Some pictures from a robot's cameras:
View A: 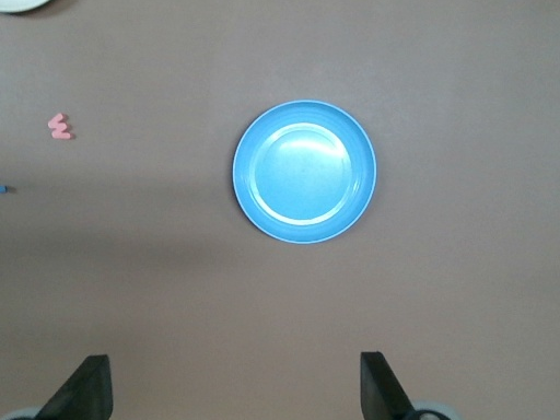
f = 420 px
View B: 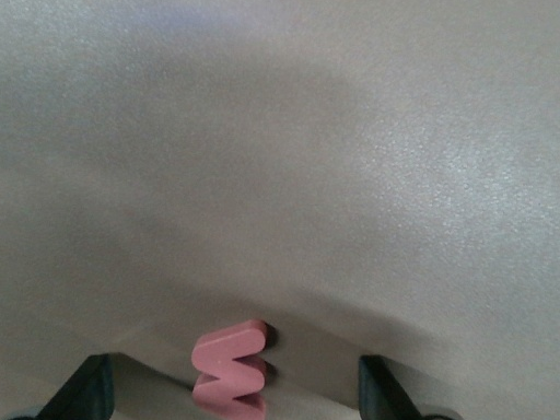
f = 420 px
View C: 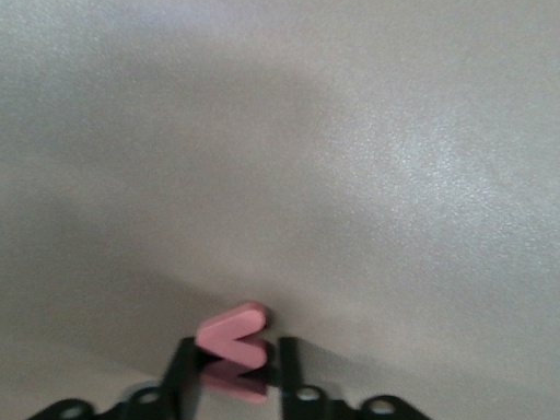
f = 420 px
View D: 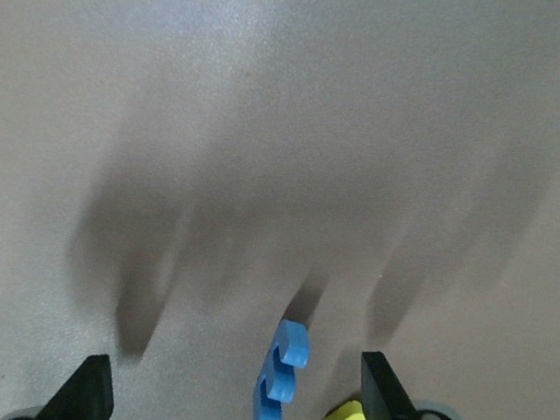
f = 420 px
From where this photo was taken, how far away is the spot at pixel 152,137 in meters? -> 0.141m
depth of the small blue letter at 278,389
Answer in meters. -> 0.141m
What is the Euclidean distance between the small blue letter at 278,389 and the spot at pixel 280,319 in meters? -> 0.027m
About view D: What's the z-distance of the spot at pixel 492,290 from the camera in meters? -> 0.165m
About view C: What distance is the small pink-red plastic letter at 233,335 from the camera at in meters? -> 0.144m
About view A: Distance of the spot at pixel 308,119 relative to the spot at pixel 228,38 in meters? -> 0.155m
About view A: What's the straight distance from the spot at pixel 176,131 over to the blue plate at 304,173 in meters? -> 0.188m
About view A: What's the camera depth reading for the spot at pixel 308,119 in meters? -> 0.587m
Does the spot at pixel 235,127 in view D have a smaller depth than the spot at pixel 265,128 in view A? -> Yes
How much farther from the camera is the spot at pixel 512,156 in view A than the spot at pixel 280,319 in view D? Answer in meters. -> 0.456m
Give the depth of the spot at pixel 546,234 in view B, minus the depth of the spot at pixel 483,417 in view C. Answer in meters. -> -0.029m
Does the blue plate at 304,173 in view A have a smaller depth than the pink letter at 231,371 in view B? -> No
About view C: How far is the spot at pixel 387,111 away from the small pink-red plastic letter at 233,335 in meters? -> 0.092m
